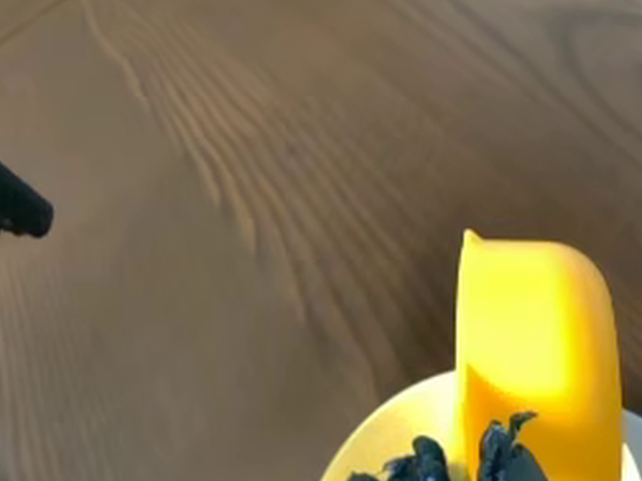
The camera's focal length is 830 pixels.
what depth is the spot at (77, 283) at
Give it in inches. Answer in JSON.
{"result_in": 23.0}
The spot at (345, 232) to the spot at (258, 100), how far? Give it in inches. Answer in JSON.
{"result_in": 6.8}
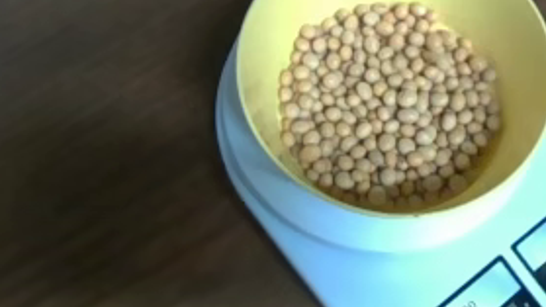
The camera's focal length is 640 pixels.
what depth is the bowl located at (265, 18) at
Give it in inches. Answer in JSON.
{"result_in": 10.0}
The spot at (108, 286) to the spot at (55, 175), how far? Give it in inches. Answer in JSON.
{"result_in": 2.4}
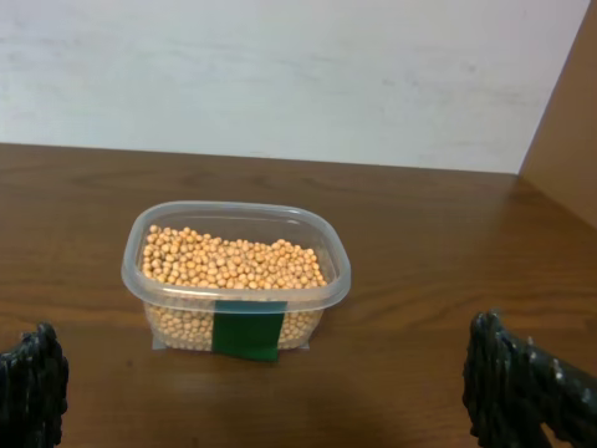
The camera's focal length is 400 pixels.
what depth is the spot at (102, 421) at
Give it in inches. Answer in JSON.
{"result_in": 9.3}
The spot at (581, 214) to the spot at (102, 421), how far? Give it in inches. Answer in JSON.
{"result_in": 26.2}
